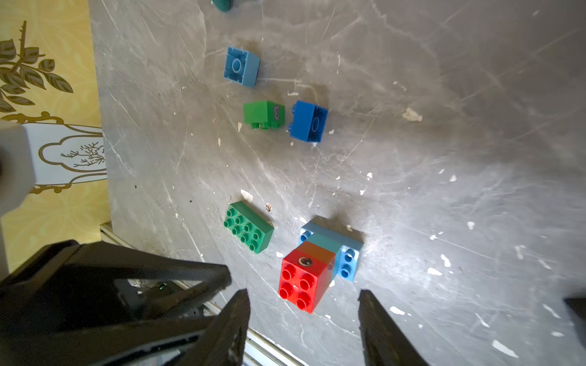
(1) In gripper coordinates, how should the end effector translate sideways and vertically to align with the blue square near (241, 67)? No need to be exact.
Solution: left by 7cm, up by 9cm
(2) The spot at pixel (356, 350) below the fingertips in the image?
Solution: yes
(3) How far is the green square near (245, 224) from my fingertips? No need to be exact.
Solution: 18cm
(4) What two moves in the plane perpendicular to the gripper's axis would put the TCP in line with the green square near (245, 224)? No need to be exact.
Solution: left by 7cm, down by 7cm
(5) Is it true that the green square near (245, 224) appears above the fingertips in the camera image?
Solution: yes
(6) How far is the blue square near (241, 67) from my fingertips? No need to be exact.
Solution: 22cm
